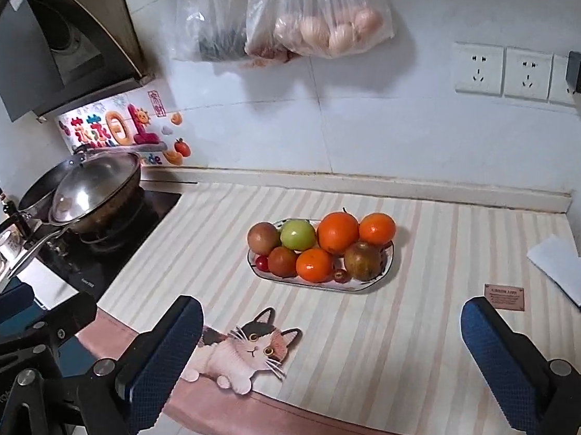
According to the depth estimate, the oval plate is 526 mm from the camera.
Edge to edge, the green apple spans 60 mm.
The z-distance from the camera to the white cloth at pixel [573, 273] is 444 mm.
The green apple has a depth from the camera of 543 mm.
